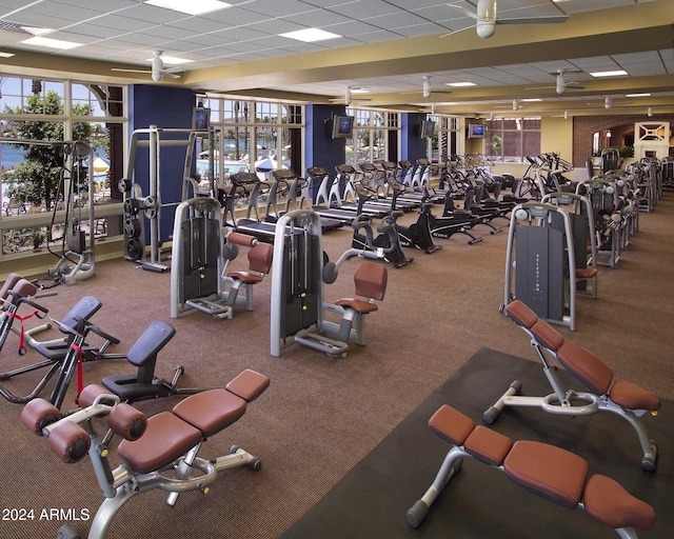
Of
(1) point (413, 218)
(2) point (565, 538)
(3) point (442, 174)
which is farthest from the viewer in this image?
(3) point (442, 174)

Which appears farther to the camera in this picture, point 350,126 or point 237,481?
point 350,126

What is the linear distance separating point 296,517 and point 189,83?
652 centimetres

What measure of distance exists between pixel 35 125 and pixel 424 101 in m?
7.86

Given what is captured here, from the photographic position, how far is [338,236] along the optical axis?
8.95 metres

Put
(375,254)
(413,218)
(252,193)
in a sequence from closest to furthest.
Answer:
(375,254) < (252,193) < (413,218)

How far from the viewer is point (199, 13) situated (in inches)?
172

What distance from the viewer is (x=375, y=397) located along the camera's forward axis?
11.5 feet

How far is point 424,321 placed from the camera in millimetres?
4949

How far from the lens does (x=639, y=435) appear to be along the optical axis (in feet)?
9.04

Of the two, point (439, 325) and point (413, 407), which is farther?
point (439, 325)

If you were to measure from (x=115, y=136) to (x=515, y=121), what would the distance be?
15.8m

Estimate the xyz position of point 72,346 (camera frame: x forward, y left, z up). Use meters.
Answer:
(3.05, 1.47, -0.43)

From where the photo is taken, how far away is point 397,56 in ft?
17.9

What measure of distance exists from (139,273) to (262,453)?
14.3 feet

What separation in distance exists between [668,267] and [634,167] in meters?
4.92

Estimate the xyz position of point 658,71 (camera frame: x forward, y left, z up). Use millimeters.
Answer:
(7703, -4499, 2776)

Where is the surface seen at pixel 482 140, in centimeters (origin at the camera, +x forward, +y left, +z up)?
(1922, -509, 450)

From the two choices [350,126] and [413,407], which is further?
[350,126]

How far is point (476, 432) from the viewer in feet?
7.72

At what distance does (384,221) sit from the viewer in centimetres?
499

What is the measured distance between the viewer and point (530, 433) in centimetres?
305

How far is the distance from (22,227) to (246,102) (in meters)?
4.88
